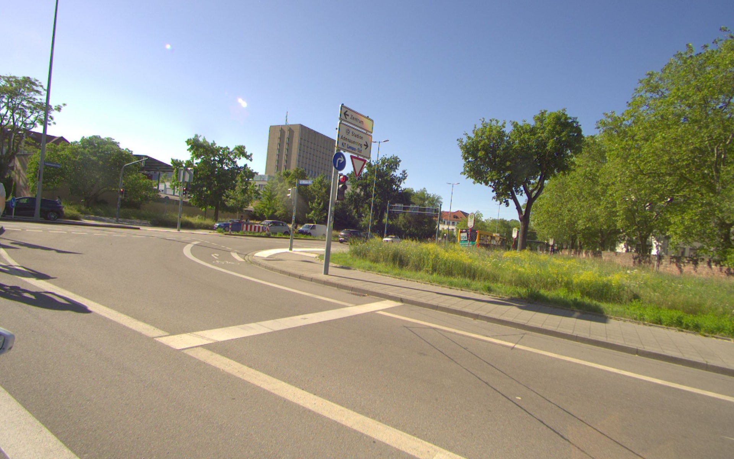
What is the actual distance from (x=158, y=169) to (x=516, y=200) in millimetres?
69643

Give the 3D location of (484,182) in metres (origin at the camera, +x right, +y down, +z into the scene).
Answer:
(8.41, -4.01, 27.38)

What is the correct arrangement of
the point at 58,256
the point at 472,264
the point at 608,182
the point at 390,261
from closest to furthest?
the point at 58,256
the point at 472,264
the point at 390,261
the point at 608,182

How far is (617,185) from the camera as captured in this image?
37252mm

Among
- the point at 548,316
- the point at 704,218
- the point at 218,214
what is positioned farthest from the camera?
the point at 218,214

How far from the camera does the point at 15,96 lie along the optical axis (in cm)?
4864

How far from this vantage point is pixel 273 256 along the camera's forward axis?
1654 centimetres

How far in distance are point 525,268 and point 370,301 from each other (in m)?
7.90

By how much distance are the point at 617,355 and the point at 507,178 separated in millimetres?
19920

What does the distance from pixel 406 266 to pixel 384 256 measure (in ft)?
3.33

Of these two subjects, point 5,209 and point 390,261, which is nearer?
point 5,209

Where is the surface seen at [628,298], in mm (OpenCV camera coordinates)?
(7590, 1663, 11022)

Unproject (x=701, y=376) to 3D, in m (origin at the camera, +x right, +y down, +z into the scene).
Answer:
(5.44, 2.15, 6.16)

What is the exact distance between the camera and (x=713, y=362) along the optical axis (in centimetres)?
672

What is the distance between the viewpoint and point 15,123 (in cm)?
5029

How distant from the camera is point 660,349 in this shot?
7.22 m

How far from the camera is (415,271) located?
1440 cm

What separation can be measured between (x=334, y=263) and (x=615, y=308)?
31.1 feet

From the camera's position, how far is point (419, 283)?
12.5 metres

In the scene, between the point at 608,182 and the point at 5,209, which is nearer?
the point at 5,209

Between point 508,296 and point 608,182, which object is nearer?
point 508,296

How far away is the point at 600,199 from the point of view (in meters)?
40.1

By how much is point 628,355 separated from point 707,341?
9.89 feet
